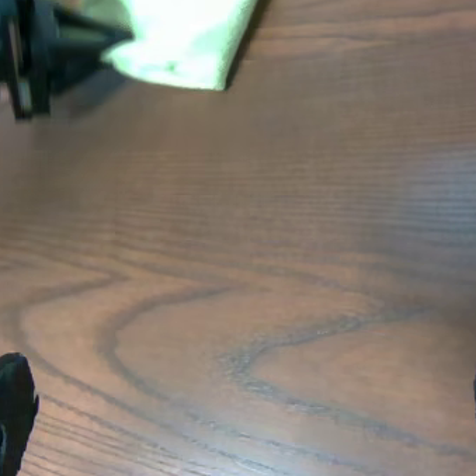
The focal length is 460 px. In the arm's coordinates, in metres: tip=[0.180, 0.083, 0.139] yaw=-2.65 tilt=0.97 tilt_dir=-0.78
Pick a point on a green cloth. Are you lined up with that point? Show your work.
Green cloth: at (183, 10)
Going straight down, the gripper lands at: (370, 428)
Error right in the picture ≈ -0.105 m
Error up in the picture ≈ 0.304 m
Picture right, in the arm's axes = (cos(yaw), sin(yaw)) = (cos(-2.65), sin(-2.65)) = (-0.882, -0.472)
Picture up, in the arm's axes = (-sin(yaw), cos(yaw)) = (0.472, -0.882)
Move = error right * picture right + error up * picture up = -0.105 * (-0.882, -0.472) + 0.304 * (0.472, -0.882) = (0.236, -0.219) m
Target = tip + move = (0.180, 0.083) + (0.236, -0.219) = (0.416, -0.136) m
Length of the move = sqrt(0.236^2 + (-0.219)^2) = 0.322 m
Lined up (within 0.02 m)? 0.322 >= 0.02, so no
